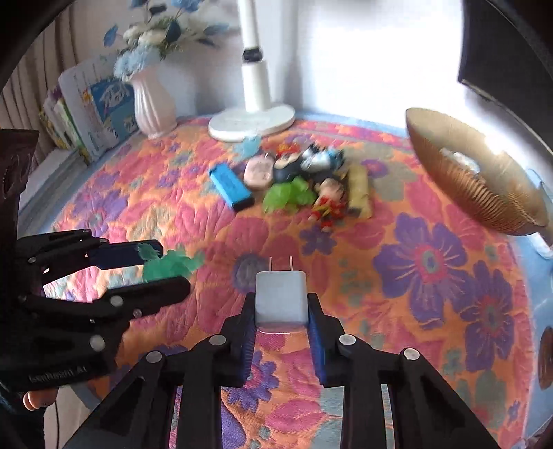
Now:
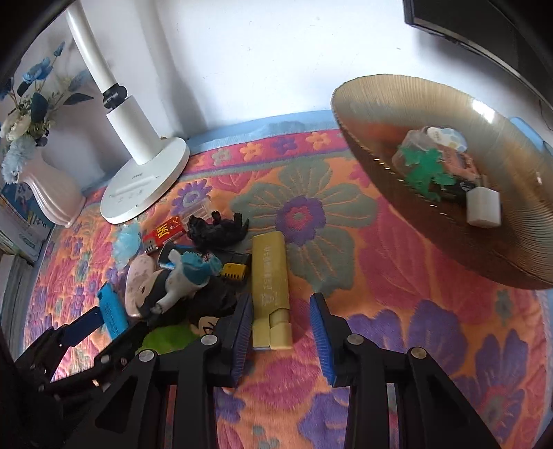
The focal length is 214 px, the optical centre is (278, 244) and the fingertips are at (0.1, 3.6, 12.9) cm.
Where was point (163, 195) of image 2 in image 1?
[275, 133]
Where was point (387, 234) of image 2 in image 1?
[422, 190]
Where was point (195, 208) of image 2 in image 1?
[307, 145]
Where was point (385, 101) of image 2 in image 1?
[433, 128]
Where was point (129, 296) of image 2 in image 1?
[250, 172]
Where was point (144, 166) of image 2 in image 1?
[255, 113]
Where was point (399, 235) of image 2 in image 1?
[429, 193]
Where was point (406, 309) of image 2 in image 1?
[431, 220]
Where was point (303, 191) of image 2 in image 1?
[376, 158]
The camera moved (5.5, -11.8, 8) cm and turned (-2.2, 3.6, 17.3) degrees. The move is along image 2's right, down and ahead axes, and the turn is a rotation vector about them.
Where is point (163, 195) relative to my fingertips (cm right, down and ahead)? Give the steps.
Match in image 1: (275, 133)
Lens distortion: too large to triangulate
Depth ≈ 21.7 cm
Right of the camera ≈ -13.4 cm
Down from the camera ≈ -5.7 cm
From the fingertips = (right, down, depth) − fingertips = (-13.4, -5.7, 21.7) − (0.1, 3.6, 12.9) = (-13.5, -9.3, 8.8) cm
Between the fingers? no
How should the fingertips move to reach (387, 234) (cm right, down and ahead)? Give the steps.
Match in image 1: (422, 190)
Lens distortion: too large to triangulate
Depth ≈ 14.3 cm
Right of the camera ≈ 8.0 cm
Down from the camera ≈ -0.7 cm
From the fingertips = (right, down, depth) − fingertips = (8.0, -0.7, 14.3) − (0.1, 3.6, 12.9) = (7.9, -4.3, 1.4) cm
Between the fingers? no
